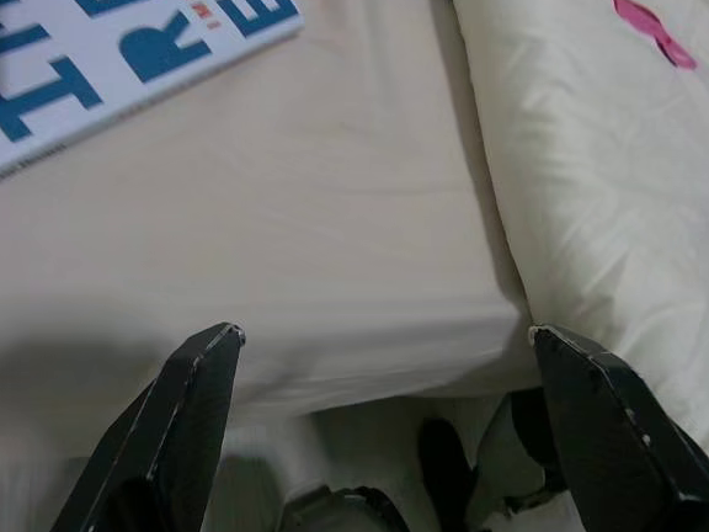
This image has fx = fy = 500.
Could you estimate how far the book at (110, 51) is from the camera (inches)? 8.9 in
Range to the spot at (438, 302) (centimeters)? 25.8 cm
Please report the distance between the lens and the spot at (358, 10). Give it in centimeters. 30.9 cm
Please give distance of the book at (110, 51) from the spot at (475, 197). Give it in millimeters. 201 mm
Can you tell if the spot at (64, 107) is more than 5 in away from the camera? yes
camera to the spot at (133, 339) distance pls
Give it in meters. 0.205 m
